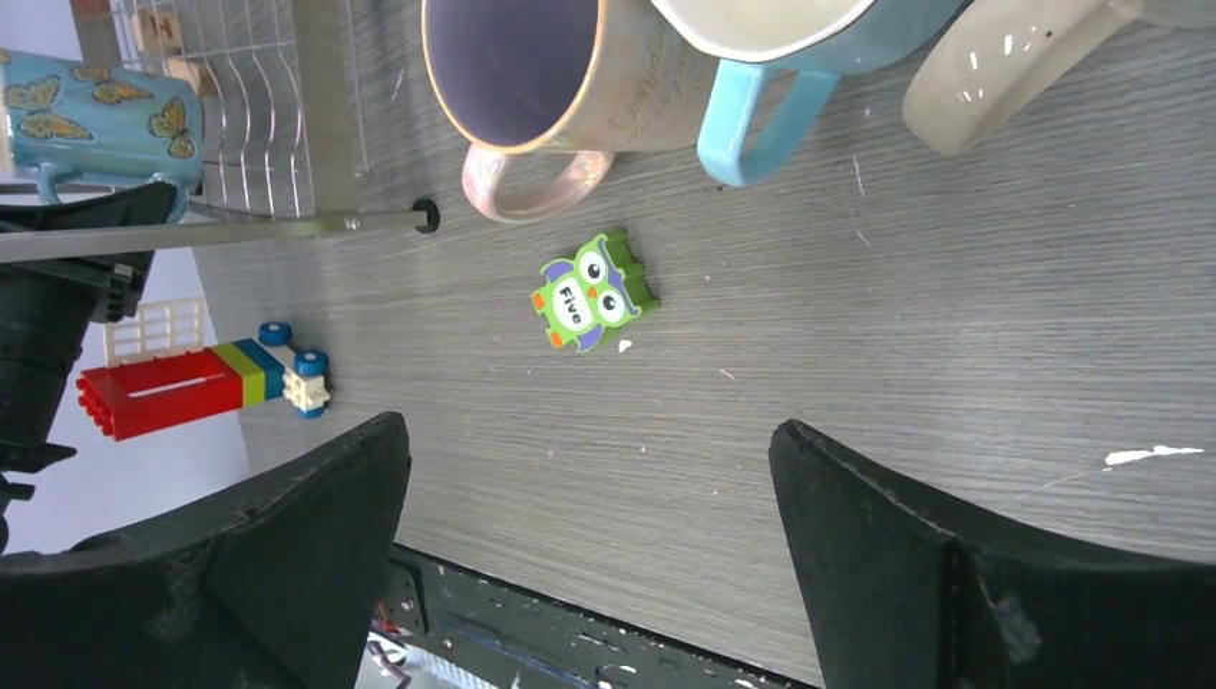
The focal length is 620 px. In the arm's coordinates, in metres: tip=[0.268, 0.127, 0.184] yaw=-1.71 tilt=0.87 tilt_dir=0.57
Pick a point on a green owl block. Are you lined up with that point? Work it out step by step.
Green owl block: at (592, 297)
Spot straight below the gripper: (826, 314)
Gap right in the picture ~ -0.121 m
Gap up in the picture ~ -0.002 m
Picture right, in the arm's axes = (cos(yaw), sin(yaw)) = (cos(-1.71), sin(-1.71)) = (-0.139, -0.990)
Picture up, in the arm's axes = (-sin(yaw), cos(yaw)) = (0.990, -0.139)
Move = gap right * picture right + gap up * picture up = -0.121 * (-0.139, -0.990) + (-0.002) * (0.990, -0.139) = (0.015, 0.120) m
Target = tip + move = (0.268, 0.127) + (0.015, 0.120) = (0.283, 0.247) m
Distance to move = sqrt(0.015**2 + 0.120**2) = 0.121 m
Lined up (within 0.02 m)? 0.121 >= 0.02, so no
